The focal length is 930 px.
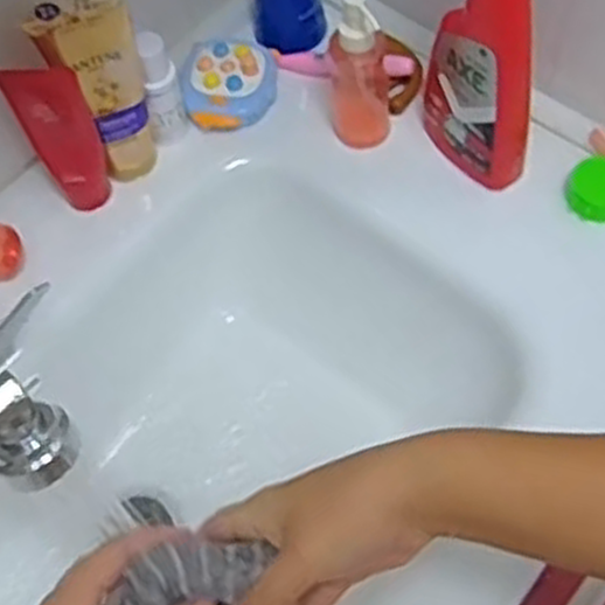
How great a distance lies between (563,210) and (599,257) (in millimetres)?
47

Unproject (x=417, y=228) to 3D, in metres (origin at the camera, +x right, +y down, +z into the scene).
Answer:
(0.095, -0.062, 0.761)

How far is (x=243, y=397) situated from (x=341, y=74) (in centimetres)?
28.7

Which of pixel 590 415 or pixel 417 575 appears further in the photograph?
pixel 590 415

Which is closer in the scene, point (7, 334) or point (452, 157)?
point (7, 334)

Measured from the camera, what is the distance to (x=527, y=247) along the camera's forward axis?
0.744 meters

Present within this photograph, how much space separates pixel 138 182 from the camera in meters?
0.797

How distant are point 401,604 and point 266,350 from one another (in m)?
0.257

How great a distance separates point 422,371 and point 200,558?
32.7 centimetres

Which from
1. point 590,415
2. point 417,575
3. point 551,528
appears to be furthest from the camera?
point 590,415

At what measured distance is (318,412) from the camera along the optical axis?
794mm

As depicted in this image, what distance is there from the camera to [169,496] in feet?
2.619

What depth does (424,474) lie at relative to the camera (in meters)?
0.452

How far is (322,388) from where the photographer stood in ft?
2.604

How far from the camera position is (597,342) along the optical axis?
27.78 inches

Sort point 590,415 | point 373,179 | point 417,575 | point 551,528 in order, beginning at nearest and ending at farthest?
point 551,528 → point 417,575 → point 590,415 → point 373,179

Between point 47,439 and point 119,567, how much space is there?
103 millimetres

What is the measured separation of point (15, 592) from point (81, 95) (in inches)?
15.15

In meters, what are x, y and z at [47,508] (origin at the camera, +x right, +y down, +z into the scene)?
(-0.205, 0.162, 0.781)

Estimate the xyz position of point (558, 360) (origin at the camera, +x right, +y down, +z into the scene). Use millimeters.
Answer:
(193, 41, 710)

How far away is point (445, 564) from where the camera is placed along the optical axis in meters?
0.606

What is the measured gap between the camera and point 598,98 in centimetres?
76.7
